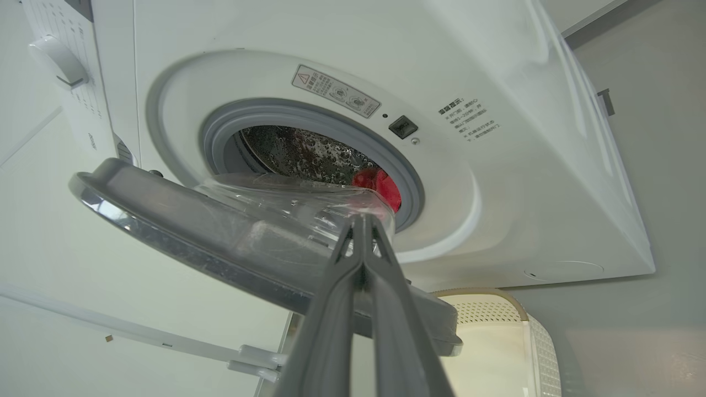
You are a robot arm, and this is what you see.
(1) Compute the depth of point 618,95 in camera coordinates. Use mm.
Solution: about 542mm
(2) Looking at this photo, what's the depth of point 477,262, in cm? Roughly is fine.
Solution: about 41cm
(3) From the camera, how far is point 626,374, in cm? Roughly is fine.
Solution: about 34cm
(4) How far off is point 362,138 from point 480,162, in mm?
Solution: about 113mm
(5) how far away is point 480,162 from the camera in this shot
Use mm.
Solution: about 250mm
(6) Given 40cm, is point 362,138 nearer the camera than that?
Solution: yep
